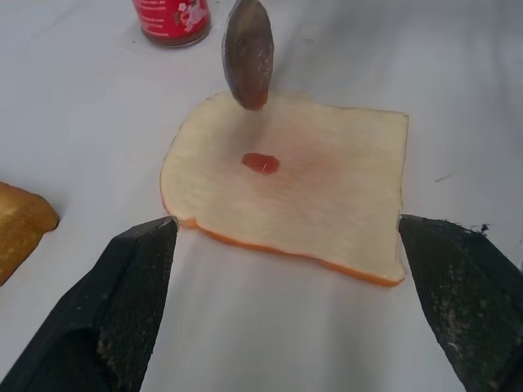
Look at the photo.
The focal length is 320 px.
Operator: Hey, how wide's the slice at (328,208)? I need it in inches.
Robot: Somewhere near 5.3 inches.
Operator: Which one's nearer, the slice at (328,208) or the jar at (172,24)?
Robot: The slice is in front.
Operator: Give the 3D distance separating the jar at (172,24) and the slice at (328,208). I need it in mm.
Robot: Looks like 186 millimetres.
